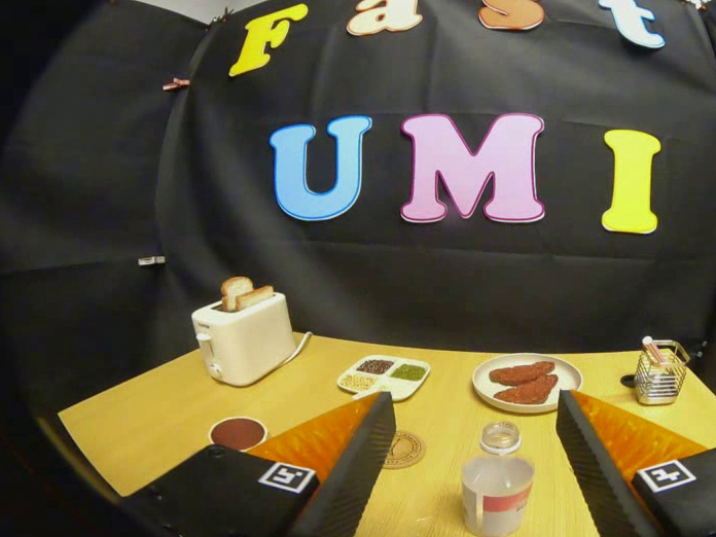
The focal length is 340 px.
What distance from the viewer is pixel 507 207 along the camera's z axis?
27.38 inches

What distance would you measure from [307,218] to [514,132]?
58.3 centimetres

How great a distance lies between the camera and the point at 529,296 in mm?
706

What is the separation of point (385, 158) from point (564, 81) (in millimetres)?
510

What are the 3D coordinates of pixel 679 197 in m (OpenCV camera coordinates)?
(0.751, -0.205, 0.517)

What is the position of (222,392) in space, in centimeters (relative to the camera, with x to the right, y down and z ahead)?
(-29.7, 27.4, 60.3)

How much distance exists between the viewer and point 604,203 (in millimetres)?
604

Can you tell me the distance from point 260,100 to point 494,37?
2.368ft

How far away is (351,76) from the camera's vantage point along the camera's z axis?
0.805 m

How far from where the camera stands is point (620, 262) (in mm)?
607

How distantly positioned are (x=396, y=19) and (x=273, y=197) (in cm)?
70.1

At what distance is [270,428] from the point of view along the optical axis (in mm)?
473

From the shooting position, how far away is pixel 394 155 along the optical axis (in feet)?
2.567

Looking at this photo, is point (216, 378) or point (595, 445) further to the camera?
point (216, 378)

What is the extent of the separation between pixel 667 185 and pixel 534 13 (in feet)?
2.256

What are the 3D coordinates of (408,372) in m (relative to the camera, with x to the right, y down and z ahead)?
(0.083, 0.221, 0.595)

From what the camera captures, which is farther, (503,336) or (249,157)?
(249,157)

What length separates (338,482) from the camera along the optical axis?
0.262 feet

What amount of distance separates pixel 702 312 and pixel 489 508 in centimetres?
85.1

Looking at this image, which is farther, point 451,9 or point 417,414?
point 451,9

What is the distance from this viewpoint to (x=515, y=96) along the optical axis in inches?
25.61
